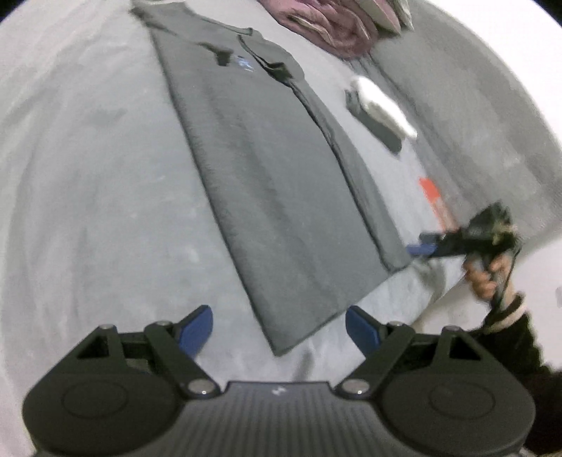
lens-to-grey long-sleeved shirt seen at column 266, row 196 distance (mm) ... 225
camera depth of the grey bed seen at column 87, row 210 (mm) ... 124
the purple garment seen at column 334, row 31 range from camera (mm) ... 800
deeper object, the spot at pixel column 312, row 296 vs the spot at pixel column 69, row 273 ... spot at pixel column 312, row 296
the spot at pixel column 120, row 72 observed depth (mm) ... 177
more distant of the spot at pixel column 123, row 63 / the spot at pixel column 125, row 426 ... spot at pixel column 123, row 63
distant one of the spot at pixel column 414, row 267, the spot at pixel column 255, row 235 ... spot at pixel column 414, row 267
